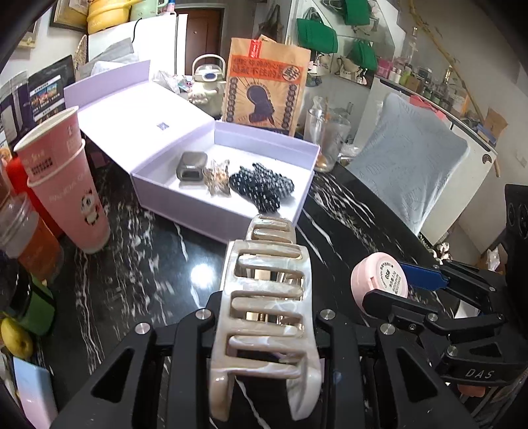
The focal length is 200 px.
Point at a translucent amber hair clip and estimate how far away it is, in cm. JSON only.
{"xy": [216, 177], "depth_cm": 28.5}
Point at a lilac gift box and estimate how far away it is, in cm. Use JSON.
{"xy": [185, 198], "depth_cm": 21.6}
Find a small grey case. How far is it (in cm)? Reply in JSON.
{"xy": [191, 166], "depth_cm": 28.8}
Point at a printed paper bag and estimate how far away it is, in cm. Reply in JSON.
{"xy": [266, 86], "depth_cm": 32.5}
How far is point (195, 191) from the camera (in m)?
0.30
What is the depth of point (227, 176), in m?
0.28
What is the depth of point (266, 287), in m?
0.07
